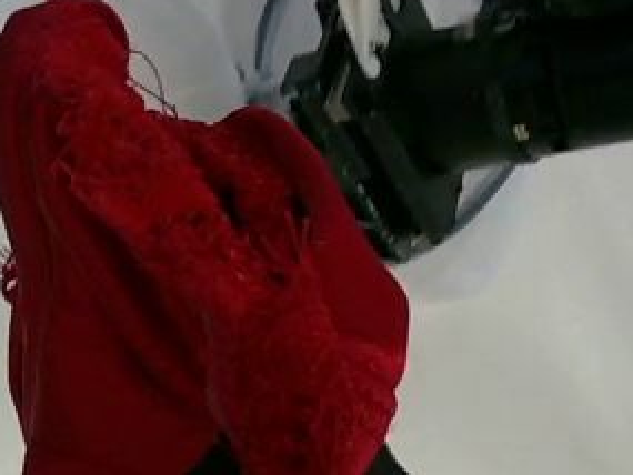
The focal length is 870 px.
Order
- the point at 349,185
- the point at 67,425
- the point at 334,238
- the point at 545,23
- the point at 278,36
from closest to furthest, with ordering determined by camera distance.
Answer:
the point at 334,238 < the point at 67,425 < the point at 545,23 < the point at 349,185 < the point at 278,36

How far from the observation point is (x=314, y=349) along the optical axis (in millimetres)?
89

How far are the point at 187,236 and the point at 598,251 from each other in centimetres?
50.3

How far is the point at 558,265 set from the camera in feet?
1.775

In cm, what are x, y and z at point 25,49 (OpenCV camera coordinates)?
(-4.3, -2.8, 13.0)

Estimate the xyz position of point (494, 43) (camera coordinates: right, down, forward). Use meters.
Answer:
(0.063, -0.069, 0.316)

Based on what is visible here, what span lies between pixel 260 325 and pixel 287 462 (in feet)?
0.050

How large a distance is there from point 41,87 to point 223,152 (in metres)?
0.028

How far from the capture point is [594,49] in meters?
0.296

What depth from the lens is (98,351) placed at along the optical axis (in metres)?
0.134

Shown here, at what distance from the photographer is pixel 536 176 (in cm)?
54.7

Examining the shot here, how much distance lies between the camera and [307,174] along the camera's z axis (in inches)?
4.47

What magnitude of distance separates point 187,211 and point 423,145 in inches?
9.59

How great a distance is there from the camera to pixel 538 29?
12.09 inches

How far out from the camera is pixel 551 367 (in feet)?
1.714

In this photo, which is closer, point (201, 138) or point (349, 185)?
point (201, 138)

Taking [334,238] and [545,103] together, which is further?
[545,103]

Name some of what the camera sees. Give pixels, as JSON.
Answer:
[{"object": "red lacy bra", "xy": [163, 300]}]
